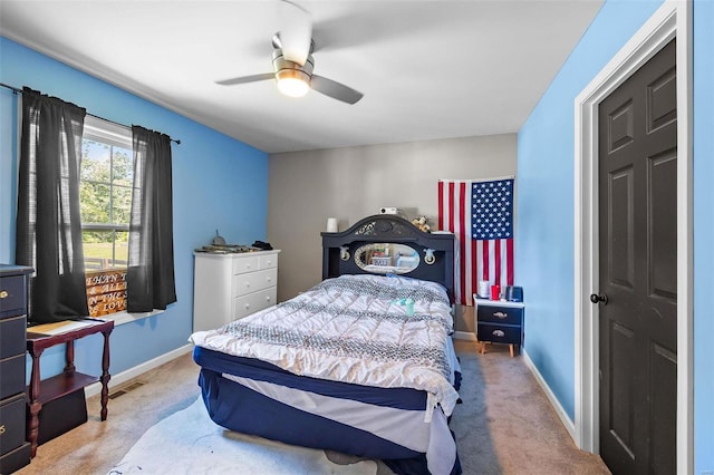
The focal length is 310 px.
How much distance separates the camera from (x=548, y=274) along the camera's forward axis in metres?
2.55

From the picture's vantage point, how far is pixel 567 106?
7.11 feet

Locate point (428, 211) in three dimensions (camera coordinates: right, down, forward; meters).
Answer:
(0.93, -0.34, 4.05)

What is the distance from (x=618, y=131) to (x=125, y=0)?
2.67 meters

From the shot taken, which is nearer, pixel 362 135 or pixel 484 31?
pixel 484 31

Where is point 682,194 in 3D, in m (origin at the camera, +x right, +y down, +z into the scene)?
(1.09, -0.14, 1.06)

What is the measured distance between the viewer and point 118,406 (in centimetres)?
230

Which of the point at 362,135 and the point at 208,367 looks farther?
the point at 362,135

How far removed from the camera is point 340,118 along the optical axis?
10.9 feet

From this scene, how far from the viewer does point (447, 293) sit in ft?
12.2

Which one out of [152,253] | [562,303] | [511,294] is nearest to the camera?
[562,303]

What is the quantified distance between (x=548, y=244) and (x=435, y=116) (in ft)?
5.43

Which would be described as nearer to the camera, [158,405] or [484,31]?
[484,31]

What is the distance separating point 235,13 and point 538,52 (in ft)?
6.30

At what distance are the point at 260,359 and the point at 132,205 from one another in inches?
78.5

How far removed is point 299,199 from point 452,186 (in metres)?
2.15

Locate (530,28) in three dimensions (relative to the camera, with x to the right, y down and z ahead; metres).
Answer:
(1.02, -1.23, 1.86)

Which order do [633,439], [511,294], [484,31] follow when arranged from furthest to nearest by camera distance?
[511,294], [484,31], [633,439]

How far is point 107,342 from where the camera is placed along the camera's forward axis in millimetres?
2193

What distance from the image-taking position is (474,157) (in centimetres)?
388

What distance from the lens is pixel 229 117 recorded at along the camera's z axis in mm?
3322

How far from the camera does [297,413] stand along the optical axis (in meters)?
1.78

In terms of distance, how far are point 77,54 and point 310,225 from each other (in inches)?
115
